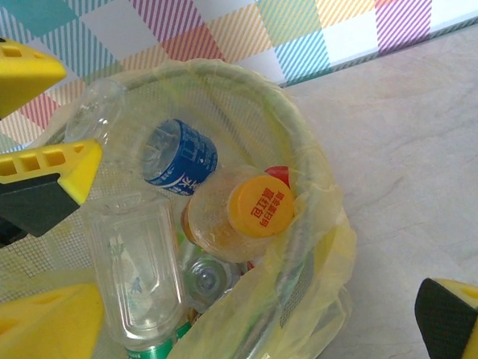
Given the gripper's current pointing direction, how far ahead of the fingertips is the orange-capped bottle seen at (258, 206)?
~0.075 m
